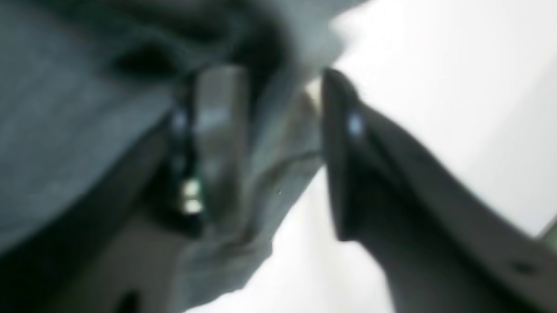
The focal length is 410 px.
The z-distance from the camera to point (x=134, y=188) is 7.5 cm.
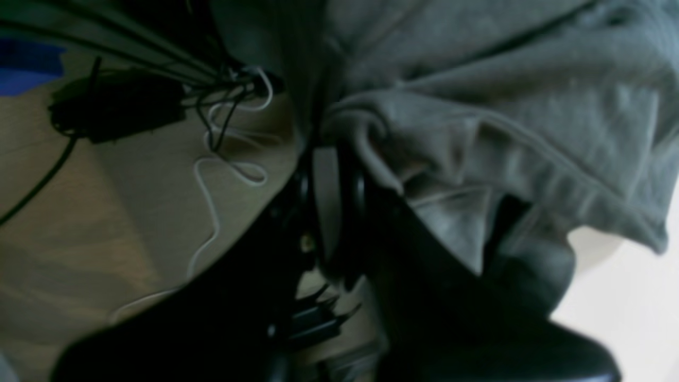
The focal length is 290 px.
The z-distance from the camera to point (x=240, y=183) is 79.4 cm.
